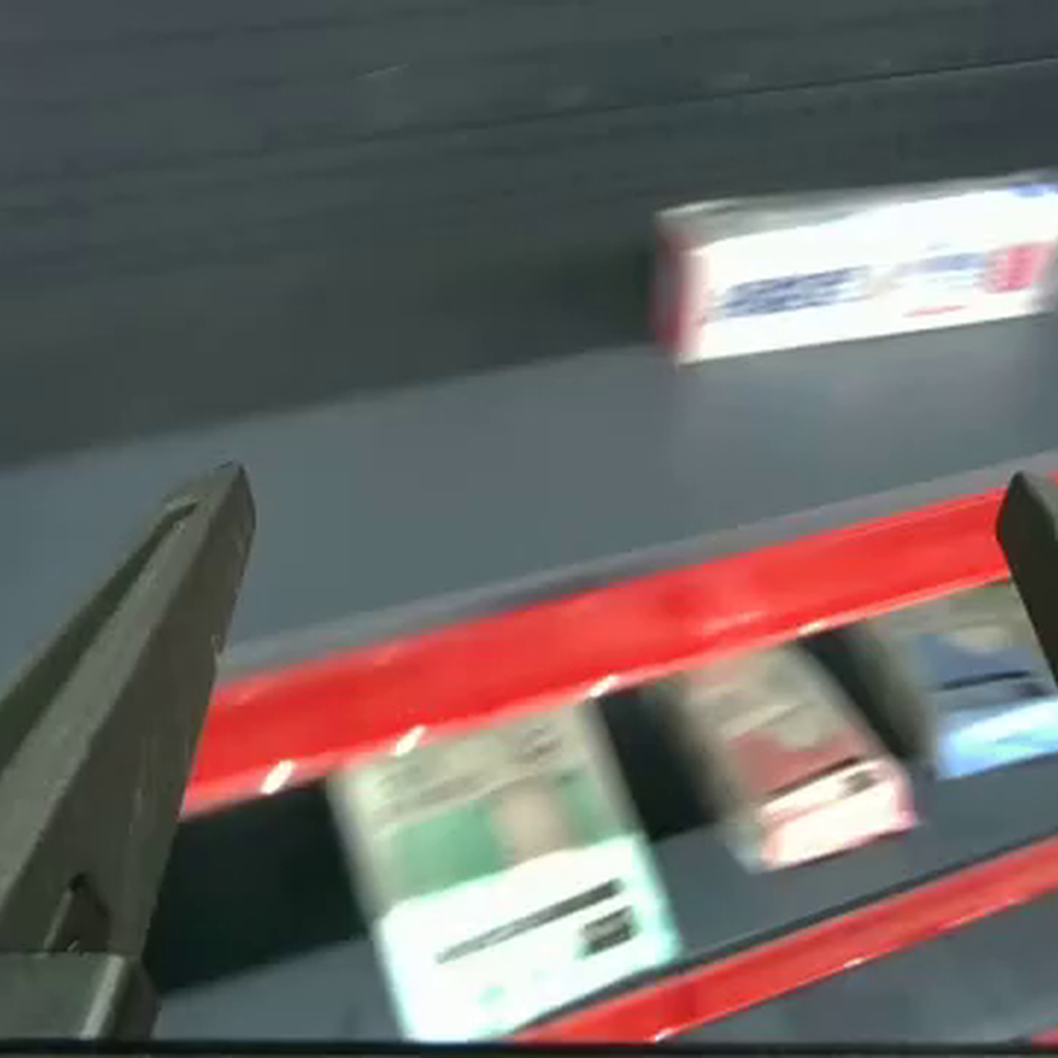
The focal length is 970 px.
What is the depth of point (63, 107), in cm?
49.1
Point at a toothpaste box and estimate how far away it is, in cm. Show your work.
Position in the image: (833, 265)
Edge pixels: (868, 192), (888, 334)
Apparent size = √((888 - 868)² + (334 - 192)²) = 143 px
Actual size ≈ 6.7 cm
Depth = focal length × actual size / apparent size = 970 × 6.7 / 143 = 45.4 cm
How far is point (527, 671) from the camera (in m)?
0.359
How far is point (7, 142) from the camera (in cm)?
49.3
